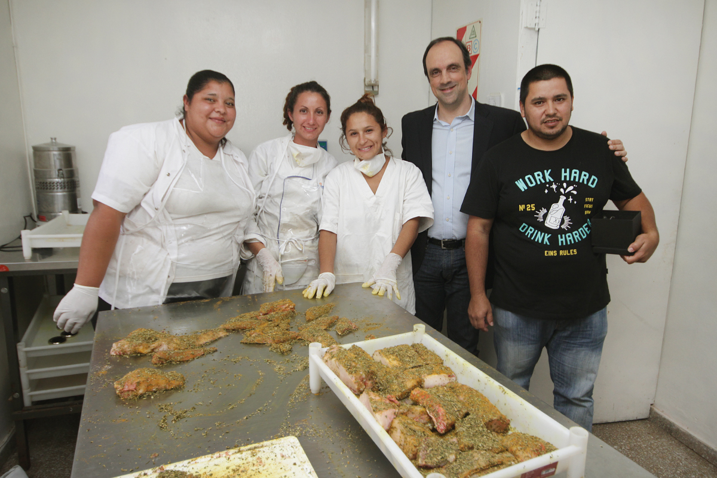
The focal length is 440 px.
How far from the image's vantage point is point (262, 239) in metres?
2.33

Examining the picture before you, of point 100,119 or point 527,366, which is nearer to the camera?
point 527,366

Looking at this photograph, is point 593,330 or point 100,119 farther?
point 100,119

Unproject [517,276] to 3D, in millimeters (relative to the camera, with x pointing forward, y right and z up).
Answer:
(1852, 666, -156)

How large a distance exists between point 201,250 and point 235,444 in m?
1.16

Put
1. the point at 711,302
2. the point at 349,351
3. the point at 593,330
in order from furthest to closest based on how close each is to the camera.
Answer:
the point at 711,302 > the point at 593,330 > the point at 349,351

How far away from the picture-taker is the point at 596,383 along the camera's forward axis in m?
2.62

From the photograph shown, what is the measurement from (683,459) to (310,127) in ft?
8.72

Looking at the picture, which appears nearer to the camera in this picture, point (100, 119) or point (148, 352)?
point (148, 352)

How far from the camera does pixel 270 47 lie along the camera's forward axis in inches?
124

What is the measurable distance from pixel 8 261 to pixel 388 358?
2121mm

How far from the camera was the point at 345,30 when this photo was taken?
10.7 feet

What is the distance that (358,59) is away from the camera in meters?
3.34

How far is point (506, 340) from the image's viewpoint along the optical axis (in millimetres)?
1955

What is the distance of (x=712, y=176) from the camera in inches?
90.4

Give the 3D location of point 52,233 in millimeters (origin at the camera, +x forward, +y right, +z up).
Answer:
(2432, -1678, 28)

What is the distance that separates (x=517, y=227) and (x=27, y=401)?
2.61 m

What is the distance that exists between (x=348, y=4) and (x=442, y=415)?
123 inches

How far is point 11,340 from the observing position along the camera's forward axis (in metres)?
2.26

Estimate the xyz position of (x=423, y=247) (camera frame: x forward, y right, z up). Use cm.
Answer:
(236, 35, -4)

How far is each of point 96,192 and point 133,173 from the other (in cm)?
16

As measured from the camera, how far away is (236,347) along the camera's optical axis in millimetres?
1405

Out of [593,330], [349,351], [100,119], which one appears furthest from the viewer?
[100,119]
